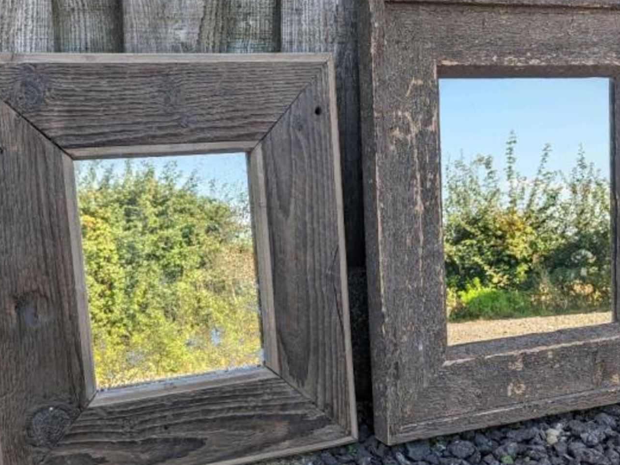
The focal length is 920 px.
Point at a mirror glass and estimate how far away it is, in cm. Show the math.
Location: (525, 205)
Edges: (525, 332), (527, 78)
Size in pixels = sqrt((527 - 525)^2 + (332 - 78)^2) = 254 px
Physical size ≈ 25.7 cm
Distance from the camera = focal length * physical size / size in pixels = 920 * 25.7 / 254 = 93.1 cm
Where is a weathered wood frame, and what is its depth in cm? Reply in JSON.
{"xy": [47, 263], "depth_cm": 77.6}
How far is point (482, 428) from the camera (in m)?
0.897
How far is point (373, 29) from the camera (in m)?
0.840
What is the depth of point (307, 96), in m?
0.846
